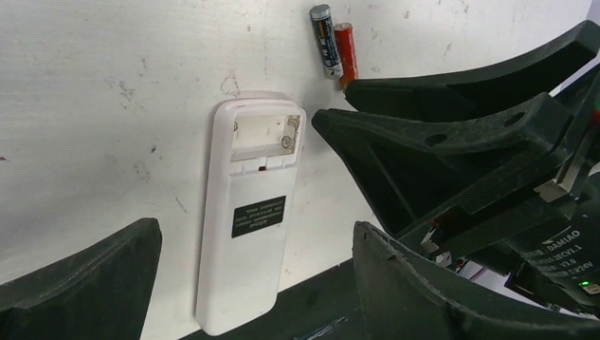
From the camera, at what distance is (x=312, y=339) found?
34.4 cm

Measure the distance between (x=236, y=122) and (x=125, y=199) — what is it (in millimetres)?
64

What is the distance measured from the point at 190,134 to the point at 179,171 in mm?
19

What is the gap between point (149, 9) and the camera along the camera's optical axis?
15.9 cm

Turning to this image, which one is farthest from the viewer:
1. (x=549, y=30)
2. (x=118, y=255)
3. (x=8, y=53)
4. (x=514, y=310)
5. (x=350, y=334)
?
(x=549, y=30)

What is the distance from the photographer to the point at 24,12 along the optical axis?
0.422 ft

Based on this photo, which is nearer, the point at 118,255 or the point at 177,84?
the point at 118,255

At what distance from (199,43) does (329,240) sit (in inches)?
7.33

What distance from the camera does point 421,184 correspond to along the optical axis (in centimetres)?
20.1

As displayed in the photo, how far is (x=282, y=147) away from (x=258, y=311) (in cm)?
10.2

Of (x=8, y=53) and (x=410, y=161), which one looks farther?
(x=410, y=161)

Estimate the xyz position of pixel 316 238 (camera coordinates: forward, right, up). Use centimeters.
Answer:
(30.1, 1.1, -5.0)

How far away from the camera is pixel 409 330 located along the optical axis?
89mm

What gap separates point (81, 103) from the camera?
5.95 inches

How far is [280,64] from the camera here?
0.720 ft

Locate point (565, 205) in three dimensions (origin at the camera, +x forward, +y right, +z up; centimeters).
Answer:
(14.4, 8.9, -1.2)

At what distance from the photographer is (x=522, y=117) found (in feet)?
0.490

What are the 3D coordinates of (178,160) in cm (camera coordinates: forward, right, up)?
(19.2, -5.8, 0.4)

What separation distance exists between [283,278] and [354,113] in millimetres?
135

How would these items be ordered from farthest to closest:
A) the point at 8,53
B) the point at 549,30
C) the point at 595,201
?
1. the point at 549,30
2. the point at 595,201
3. the point at 8,53

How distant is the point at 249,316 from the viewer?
24.4 centimetres

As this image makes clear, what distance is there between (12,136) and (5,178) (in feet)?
0.052

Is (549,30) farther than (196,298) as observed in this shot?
Yes
